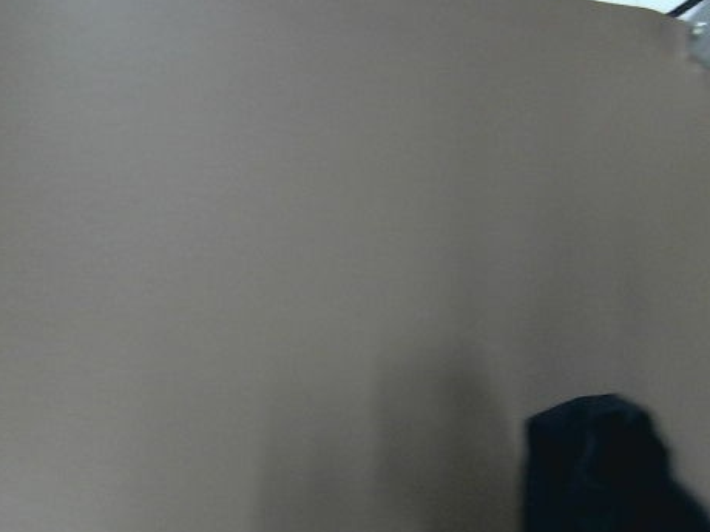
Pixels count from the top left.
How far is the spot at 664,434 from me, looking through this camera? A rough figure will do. About 34 cm
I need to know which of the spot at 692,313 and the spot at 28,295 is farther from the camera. The spot at 692,313
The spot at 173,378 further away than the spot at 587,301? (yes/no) No
